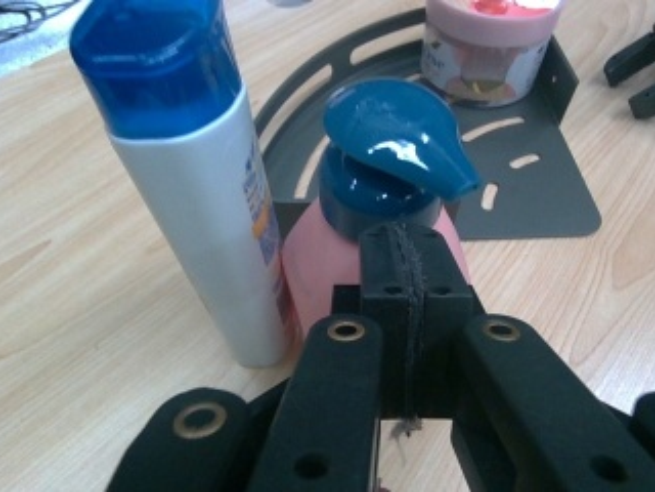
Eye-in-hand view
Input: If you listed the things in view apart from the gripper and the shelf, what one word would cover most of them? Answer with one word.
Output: Toiletries
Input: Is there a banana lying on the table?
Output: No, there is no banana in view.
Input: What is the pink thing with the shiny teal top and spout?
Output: It is a pump bottle.
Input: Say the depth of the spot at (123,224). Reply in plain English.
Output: Approximately 11.3 inches.
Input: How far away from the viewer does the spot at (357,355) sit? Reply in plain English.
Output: Estimated at 2.7 inches.
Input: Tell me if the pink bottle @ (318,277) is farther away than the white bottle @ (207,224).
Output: Yes
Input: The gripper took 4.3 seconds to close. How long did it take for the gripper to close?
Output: 4.3 seconds
